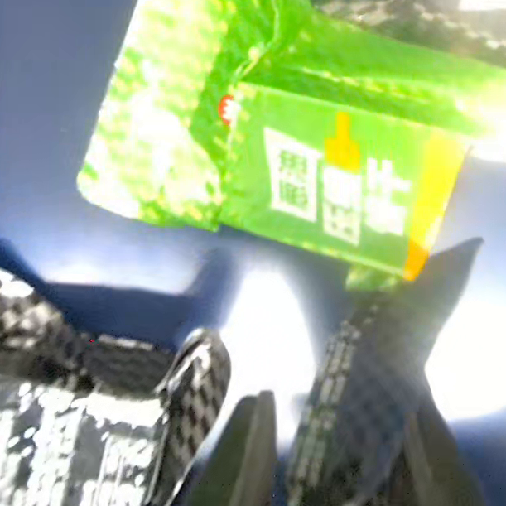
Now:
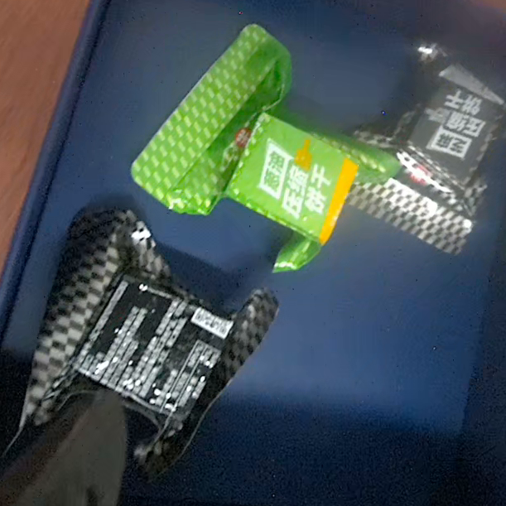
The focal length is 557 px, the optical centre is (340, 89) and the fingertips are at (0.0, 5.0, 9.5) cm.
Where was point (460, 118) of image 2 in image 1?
out of view
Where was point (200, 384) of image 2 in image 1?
[137, 491]
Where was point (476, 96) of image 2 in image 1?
out of view
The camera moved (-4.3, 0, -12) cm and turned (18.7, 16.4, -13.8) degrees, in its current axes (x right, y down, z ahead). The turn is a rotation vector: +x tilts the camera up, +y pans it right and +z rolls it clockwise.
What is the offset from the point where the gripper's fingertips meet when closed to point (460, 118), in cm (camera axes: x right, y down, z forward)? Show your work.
Match in image 1: out of view, so can't triangulate
Depth ≈ 22.7 cm
Right of the camera = (x - centre x) · depth / focal length = (460 - 340) · 22.7 / 557 = 4.9 cm
Down from the camera = (y - centre y) · depth / focal length = (118 - 89) · 22.7 / 557 = 1.2 cm
From the fingertips = (right, down, depth) - fingertips = (4.9, 1.2, 22.7) - (0.0, 5.0, 9.5) = (4.9, -3.8, 13.2) cm
Would the fingertips close on that exact spot? no
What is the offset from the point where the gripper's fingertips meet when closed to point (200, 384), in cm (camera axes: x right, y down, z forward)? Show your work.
Match in image 1: (137, 491)
Lens distortion: small
With the camera's turn undone = (137, 491) rotated by (-18.7, -16.4, 13.8) degrees = (-427, 910)
Shift in x = -427 - 200 = -627 px
Pixels from centre = -427 - 340 = -767 px
Depth = (focal length · move right - pixels from centre · move ahead) / shift = (557 · (-4.3) - (-767) · (-12)) / (-627) = (-2395.1 - 9204) / (-627) = -11599.1 / (-627) = 18.5 cm
Right of the camera ≈ -4.6 cm
Down from the camera ≈ 9.2 cm
From the fingertips = (right, down, depth) - fingertips = (-4.6, 9.2, 18.5) - (0.0, 5.0, 9.5) = (-4.6, 4.2, 9.0) cm
Would the fingertips close on that exact spot? no
